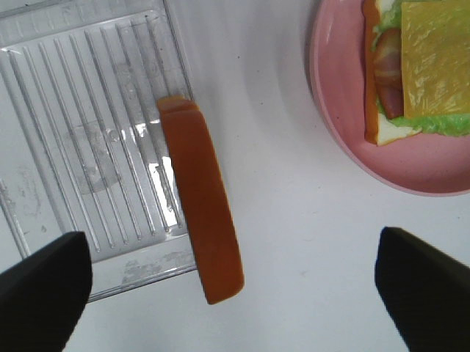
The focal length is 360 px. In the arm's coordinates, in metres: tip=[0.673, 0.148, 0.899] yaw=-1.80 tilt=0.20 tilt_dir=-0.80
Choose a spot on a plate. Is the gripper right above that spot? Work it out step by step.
Plate: at (421, 164)
Spot straight below the gripper: (223, 219)
Gap right in the image ≈ 0.177 m
Gap up in the image ≈ -0.004 m
Image right, in the arm's axes = (cos(yaw), sin(yaw)) = (cos(-1.80), sin(-1.80)) = (-0.227, -0.974)
Image up, in the arm's axes = (-sin(yaw), cos(yaw)) = (0.974, -0.227)
Move = gap right × image right + gap up × image up = 0.177 × (-0.227, -0.974) + (-0.004) × (0.974, -0.227) = (-0.044, -0.171) m
Target = tip + move = (0.673, 0.148) + (-0.044, -0.171) = (0.629, -0.023) m
Length of the move = √((-0.044)² + (-0.171)²) = 0.177 m
Lined up (within 0.02 m)? 0.177 ≥ 0.02, so no
